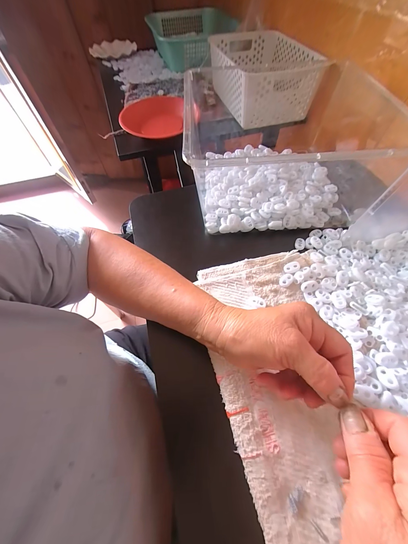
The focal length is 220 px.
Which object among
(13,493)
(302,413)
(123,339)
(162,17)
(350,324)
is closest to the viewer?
(13,493)

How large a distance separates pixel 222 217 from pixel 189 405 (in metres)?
0.362

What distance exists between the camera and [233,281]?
0.311 metres

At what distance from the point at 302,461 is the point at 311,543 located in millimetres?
52

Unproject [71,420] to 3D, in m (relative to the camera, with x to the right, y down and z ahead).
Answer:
(-0.107, 0.120, 0.174)

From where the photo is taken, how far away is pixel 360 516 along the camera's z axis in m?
0.115

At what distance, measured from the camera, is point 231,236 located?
0.366 meters

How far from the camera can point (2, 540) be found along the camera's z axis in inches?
4.62

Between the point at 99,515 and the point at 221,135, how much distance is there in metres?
0.651

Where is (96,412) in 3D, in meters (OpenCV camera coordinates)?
(-0.097, 0.127, 0.193)

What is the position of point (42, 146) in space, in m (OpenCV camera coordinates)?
(-1.015, -0.793, 1.355)

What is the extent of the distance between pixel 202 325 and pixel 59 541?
0.164 metres

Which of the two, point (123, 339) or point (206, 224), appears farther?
point (123, 339)

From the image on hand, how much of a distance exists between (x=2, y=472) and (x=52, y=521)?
45 millimetres

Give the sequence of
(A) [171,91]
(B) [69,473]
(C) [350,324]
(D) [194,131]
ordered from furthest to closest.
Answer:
1. (A) [171,91]
2. (D) [194,131]
3. (C) [350,324]
4. (B) [69,473]

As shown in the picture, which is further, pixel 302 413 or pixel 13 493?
pixel 302 413

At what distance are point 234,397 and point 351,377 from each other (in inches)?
4.50

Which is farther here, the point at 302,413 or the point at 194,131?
the point at 194,131

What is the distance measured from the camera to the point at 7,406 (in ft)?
0.486

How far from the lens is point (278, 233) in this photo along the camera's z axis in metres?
0.365

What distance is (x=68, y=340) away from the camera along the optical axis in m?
0.213

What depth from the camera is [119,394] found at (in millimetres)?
233

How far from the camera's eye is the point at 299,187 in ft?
1.280
